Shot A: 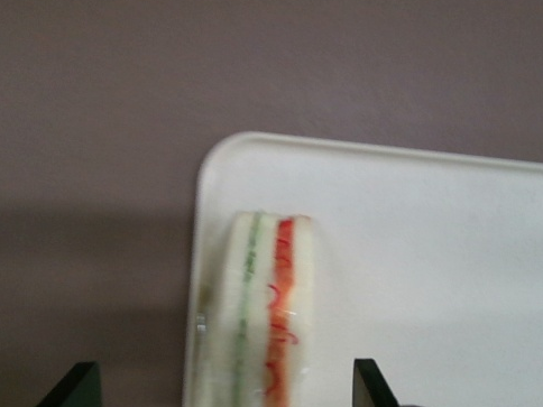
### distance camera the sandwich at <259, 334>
about 19.6 centimeters

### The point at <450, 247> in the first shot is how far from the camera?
about 29.5 centimeters

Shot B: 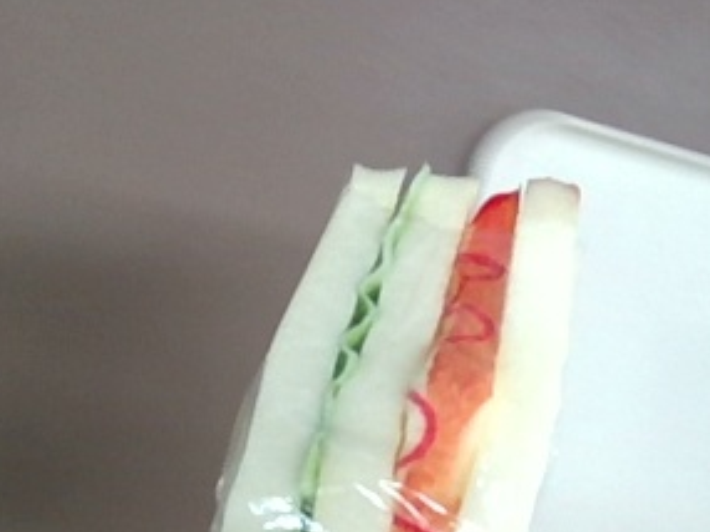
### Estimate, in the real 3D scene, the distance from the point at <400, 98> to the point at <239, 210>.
about 8.7 centimeters

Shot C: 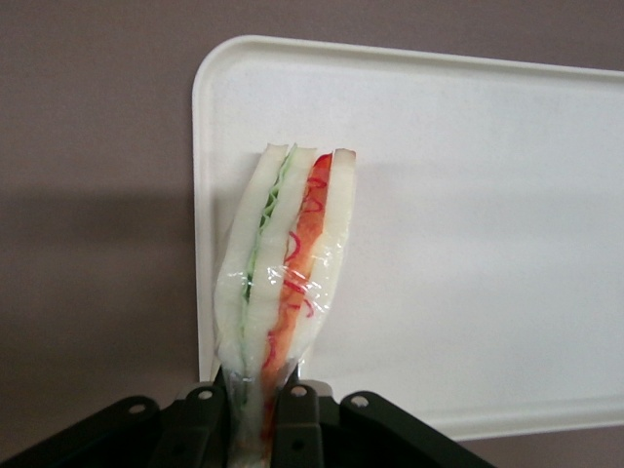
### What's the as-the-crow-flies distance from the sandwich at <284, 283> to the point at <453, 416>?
about 21.9 centimeters

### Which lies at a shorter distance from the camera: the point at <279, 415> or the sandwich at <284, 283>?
the point at <279, 415>

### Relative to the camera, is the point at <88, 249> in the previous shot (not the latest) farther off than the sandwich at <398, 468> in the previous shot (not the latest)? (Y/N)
Y

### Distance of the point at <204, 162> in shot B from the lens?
about 44.4 centimeters

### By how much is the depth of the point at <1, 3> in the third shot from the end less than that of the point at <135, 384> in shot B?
19.1 centimeters

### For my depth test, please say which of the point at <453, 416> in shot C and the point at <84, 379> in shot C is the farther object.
the point at <453, 416> in shot C

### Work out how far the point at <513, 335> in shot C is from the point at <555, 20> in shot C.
about 21.4 centimeters

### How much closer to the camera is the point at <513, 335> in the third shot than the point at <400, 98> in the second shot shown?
16.2 centimeters

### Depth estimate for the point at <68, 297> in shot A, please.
about 27.7 centimeters

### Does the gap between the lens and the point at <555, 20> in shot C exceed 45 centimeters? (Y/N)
N

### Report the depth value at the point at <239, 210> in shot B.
about 44.6 centimeters

